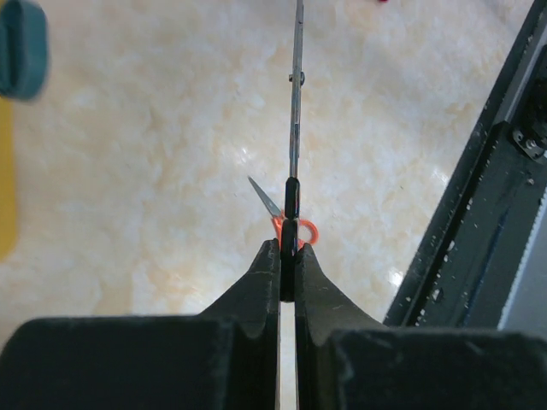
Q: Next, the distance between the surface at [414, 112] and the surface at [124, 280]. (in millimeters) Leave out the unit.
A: 366
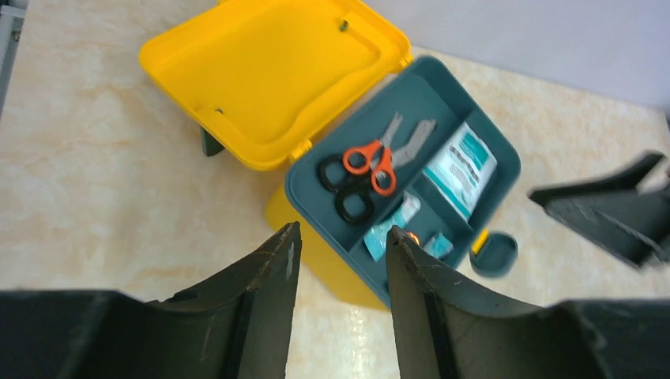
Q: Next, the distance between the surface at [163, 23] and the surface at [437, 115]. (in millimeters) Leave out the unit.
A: 318
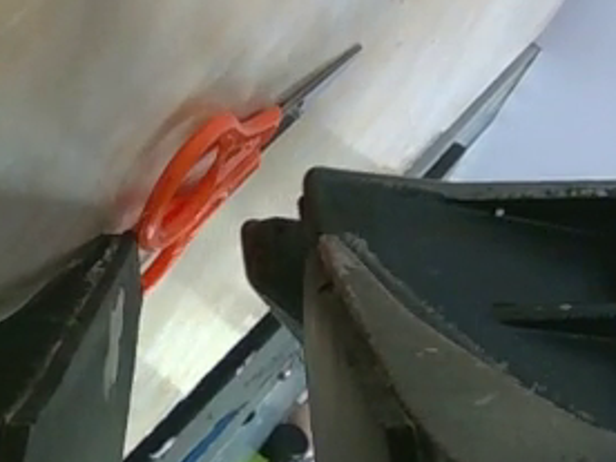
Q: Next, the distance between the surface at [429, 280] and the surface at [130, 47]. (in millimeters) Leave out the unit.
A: 70
